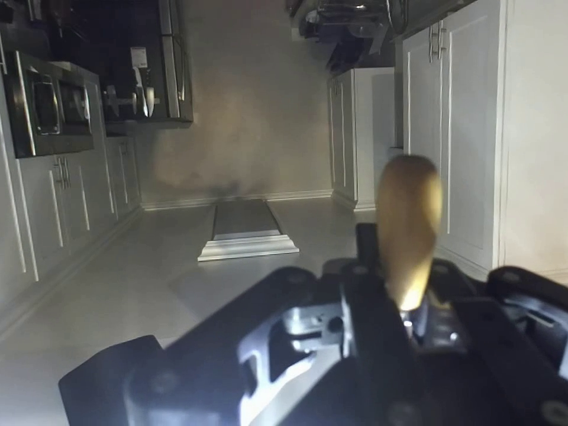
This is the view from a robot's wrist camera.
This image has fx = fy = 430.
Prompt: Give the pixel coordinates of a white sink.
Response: not in the image

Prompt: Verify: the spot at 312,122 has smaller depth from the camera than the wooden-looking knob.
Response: no

